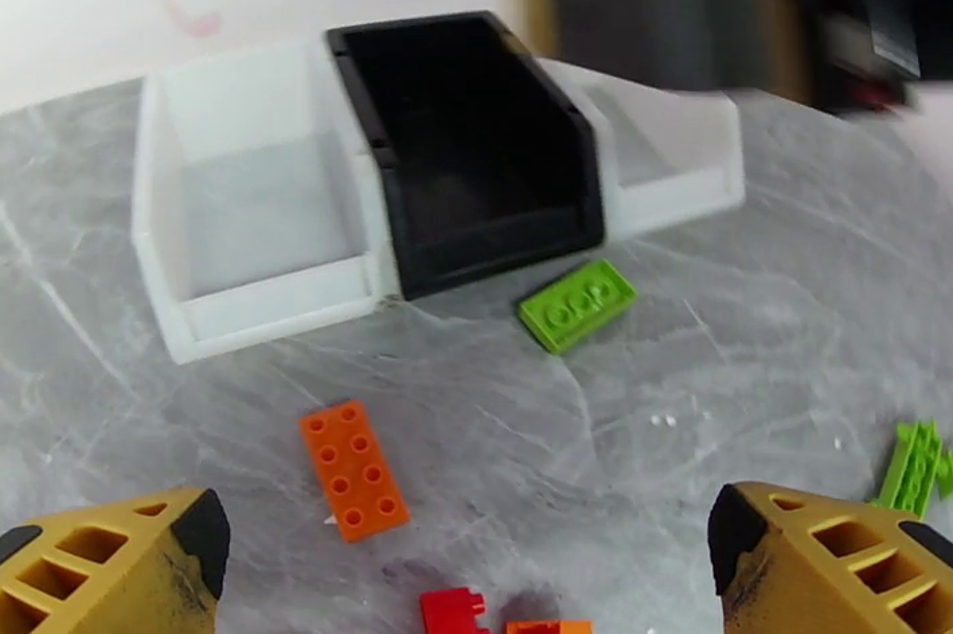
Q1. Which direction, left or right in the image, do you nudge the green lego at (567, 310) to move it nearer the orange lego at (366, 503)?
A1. left

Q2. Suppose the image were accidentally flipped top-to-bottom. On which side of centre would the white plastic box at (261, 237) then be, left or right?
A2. left

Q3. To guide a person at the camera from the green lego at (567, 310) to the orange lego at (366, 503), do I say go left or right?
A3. left

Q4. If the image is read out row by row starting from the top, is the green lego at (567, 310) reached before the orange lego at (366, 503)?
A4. yes

